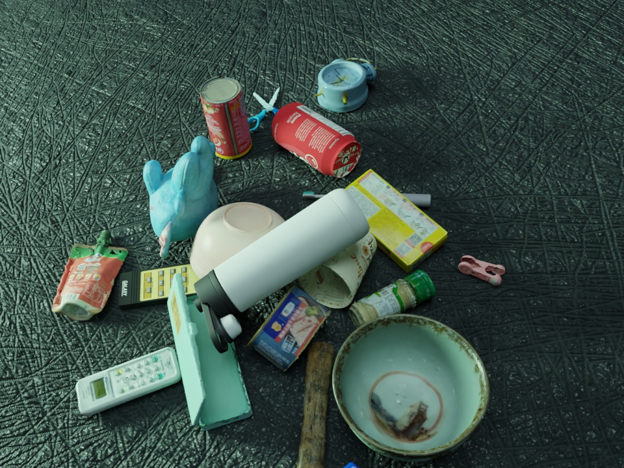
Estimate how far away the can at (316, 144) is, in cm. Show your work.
Edges: (274, 115), (356, 165)
Actual size ≈ 15.2 cm
Apparent size = √((356 − 274)² + (165 − 115)²) = 96 px
Focal length ≈ 600 px
Distance = focal length × actual size ÷ apparent size = 600 × 15.2 ÷ 96 = 95.0 cm
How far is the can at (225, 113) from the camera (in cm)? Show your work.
Edges: (218, 77), (235, 159)
Actual size ≈ 13.6 cm
Apparent size = √((235 − 218)² + (159 − 77)²) = 84 px
Distance = focal length × actual size ÷ apparent size = 600 × 13.6 ÷ 84 = 97.1 cm
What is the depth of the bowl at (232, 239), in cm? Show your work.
Edges: (192, 268), (275, 211)
Actual size ≈ 13.9 cm
Apparent size = √((275 − 192)² + (268 − 211)²) = 101 px
Distance = focal length × actual size ÷ apparent size = 600 × 13.9 ÷ 101 = 82.6 cm
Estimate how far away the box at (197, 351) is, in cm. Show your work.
Edges: (180, 274), (214, 428)
Actual size ≈ 19.6 cm
Apparent size = √((214 − 180)² + (428 − 274)²) = 158 px
Distance = focal length × actual size ÷ apparent size = 600 × 19.6 ÷ 158 = 74.4 cm
